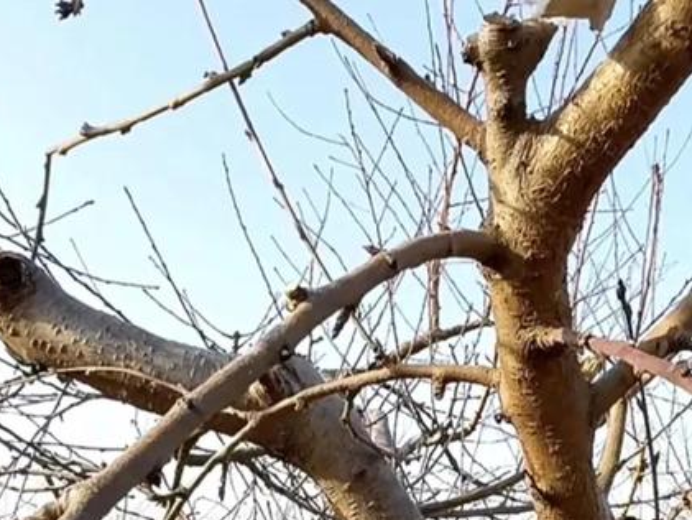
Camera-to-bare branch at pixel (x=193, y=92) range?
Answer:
1.20 meters
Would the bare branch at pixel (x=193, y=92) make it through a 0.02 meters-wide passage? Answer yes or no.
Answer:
yes
